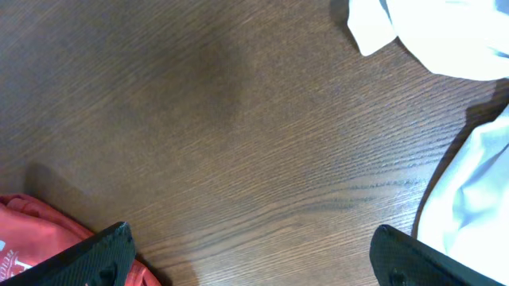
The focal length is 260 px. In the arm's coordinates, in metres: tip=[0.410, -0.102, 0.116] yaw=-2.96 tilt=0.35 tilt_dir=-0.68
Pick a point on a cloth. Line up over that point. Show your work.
Cloth: at (40, 233)
Going straight down, the gripper lands at: (287, 159)
Gap right in the image ~ -0.242 m
Gap up in the image ~ -0.086 m
Image right, in the arm's axes = (cos(yaw), sin(yaw)) = (cos(-2.96), sin(-2.96)) = (-0.984, -0.181)
Image up, in the arm's axes = (-sin(yaw), cos(yaw)) = (0.181, -0.984)
Move = gap right * image right + gap up * image up = -0.242 * (-0.984, -0.181) + (-0.086) * (0.181, -0.984) = (0.223, 0.128) m
Target = tip + move = (0.410, -0.102) + (0.223, 0.128) = (0.633, 0.026) m
Distance to move = sqrt(0.223**2 + 0.128**2) = 0.257 m
Lined up to begin with (within 0.02 m)? 0.257 >= 0.02, so no
